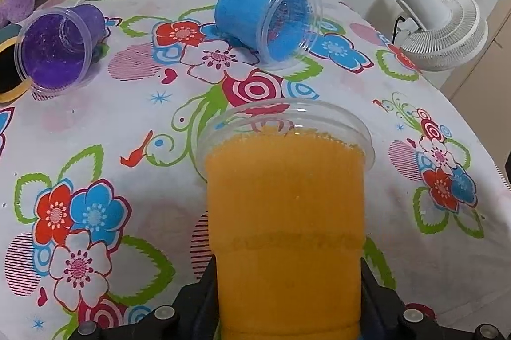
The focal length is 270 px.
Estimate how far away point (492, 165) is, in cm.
23.6
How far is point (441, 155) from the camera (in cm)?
21.6
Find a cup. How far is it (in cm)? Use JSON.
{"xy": [283, 166], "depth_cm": 8.5}
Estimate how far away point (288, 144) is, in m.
0.09
